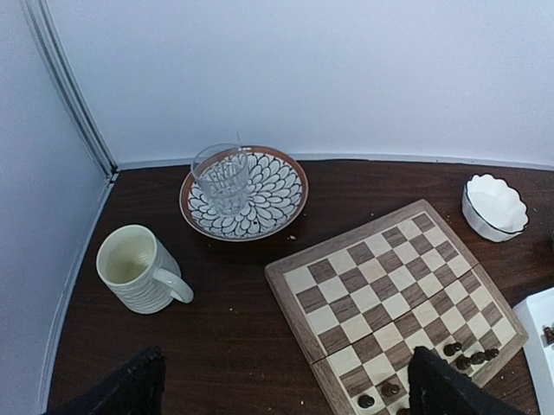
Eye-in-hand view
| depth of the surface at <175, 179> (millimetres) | 529 |
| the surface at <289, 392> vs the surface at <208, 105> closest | surface at <289, 392> |
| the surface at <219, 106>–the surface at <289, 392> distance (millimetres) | 462 |
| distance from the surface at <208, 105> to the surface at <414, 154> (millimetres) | 425 |
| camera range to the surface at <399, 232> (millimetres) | 413 |
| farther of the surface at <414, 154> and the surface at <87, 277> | surface at <414, 154> |
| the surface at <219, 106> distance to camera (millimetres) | 489 |
